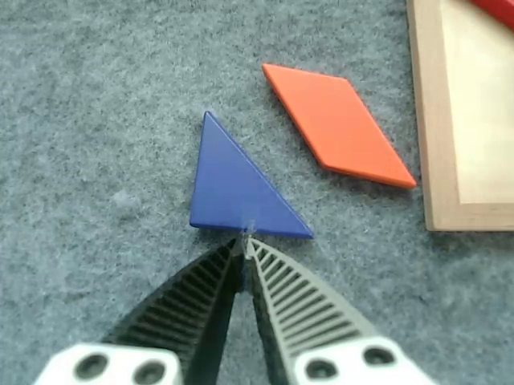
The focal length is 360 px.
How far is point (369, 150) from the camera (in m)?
0.131
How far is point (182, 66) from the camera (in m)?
0.155
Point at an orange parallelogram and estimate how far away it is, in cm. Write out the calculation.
Position in the image: (336, 136)
Endpoints: (308, 145), (365, 107)
Size in pixels = √((365 - 308)² + (145 - 107)²) = 69 px
Real size ≈ 2.5 cm
Depth = focal length · real size / size in pixels = 360 · 2.5 / 69 = 13.0 cm
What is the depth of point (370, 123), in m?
0.132
